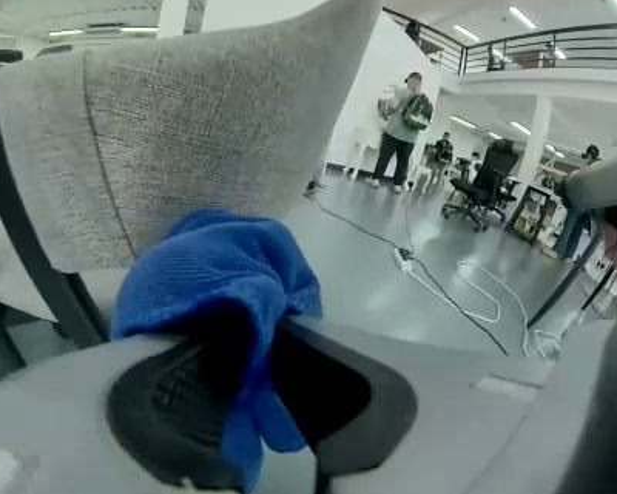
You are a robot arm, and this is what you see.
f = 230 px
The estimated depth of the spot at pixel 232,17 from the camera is 211.5cm.
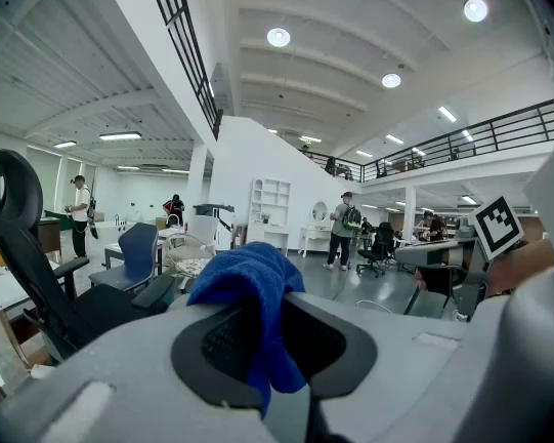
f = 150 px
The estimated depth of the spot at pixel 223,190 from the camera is 368.9cm.
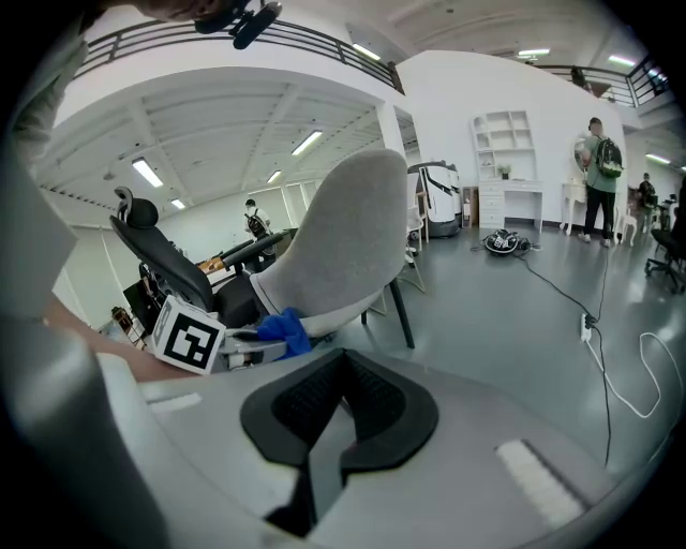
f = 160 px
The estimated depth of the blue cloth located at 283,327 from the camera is 26.7cm.
